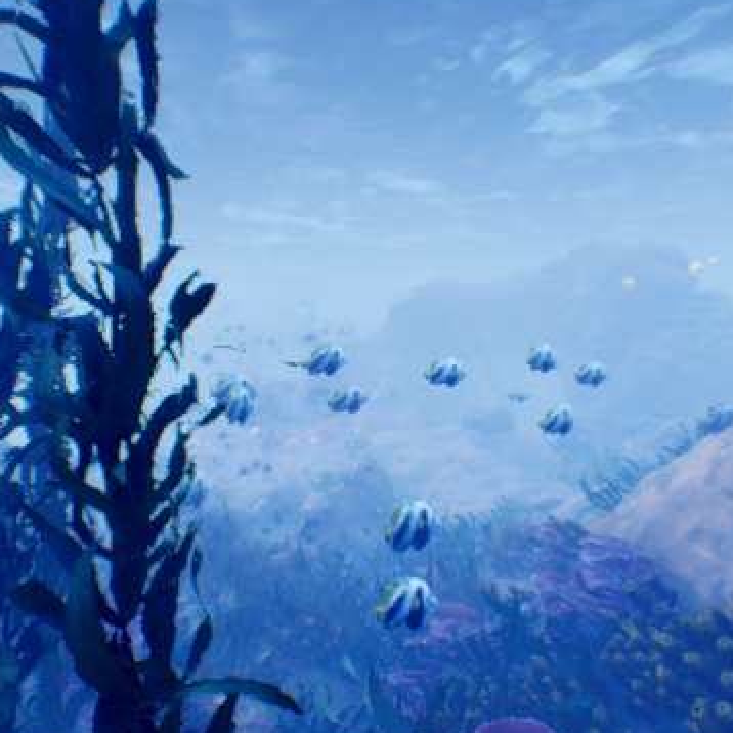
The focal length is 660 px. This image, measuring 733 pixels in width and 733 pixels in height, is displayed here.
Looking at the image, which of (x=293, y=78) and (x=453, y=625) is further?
(x=293, y=78)

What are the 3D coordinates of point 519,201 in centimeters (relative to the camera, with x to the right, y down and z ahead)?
(772, -830, 3261)

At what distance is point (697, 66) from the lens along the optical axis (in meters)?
18.1

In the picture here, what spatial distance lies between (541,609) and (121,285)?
7621mm

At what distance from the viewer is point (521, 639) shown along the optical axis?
8.60m

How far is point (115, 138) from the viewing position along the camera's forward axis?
3262mm

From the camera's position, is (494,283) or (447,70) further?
(494,283)

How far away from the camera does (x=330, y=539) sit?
54.8 ft

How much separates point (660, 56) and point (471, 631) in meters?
16.2

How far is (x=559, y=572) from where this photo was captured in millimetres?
9137

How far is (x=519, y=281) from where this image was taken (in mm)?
31155

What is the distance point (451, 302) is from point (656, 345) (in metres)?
9.43

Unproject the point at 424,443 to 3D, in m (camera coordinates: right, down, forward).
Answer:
(2.14, 2.75, 23.49)

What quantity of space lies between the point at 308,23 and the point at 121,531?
15.3 metres

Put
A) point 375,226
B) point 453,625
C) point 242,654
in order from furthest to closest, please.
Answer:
point 375,226 > point 242,654 > point 453,625

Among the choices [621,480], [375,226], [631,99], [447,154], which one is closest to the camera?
[621,480]

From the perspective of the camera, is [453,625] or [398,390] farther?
[398,390]

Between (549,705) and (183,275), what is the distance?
5032 cm

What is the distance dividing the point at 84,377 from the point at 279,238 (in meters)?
38.0

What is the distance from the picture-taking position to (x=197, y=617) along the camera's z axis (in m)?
11.4

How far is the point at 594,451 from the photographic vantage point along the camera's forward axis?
22335mm

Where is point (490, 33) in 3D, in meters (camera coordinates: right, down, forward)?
(3.11, -8.29, 16.17)

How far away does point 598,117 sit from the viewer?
2177 cm
